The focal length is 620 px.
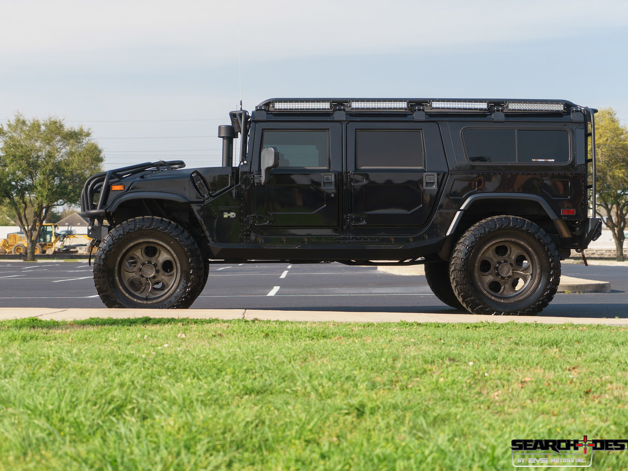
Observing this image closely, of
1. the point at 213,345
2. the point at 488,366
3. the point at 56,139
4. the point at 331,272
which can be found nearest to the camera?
the point at 488,366

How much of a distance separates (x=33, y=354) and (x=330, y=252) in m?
3.90

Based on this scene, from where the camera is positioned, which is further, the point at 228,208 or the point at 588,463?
the point at 228,208

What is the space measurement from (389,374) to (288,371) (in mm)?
612

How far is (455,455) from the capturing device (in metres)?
2.49

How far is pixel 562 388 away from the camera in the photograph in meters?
3.48

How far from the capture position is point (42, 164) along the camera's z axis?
4320 centimetres

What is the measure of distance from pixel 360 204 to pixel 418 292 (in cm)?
557

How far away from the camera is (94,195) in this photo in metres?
8.66

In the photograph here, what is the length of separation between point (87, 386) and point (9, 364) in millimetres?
938

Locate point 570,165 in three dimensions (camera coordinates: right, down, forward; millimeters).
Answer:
(3108, -853, 7498)

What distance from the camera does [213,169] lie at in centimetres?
764

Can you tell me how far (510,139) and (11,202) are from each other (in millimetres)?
42271

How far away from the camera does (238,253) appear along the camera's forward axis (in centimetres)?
768

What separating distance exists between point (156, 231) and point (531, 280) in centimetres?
456

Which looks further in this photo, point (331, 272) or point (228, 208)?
point (331, 272)

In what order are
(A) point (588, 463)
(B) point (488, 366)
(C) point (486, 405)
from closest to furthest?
(A) point (588, 463) → (C) point (486, 405) → (B) point (488, 366)

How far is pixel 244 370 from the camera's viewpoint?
379 centimetres

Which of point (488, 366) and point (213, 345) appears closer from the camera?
point (488, 366)

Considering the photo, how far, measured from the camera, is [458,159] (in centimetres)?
746

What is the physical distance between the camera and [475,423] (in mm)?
2864

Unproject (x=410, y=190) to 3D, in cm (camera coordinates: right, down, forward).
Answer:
(116, -54, 742)

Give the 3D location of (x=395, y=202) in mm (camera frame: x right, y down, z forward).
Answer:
(973, -398, 7436)
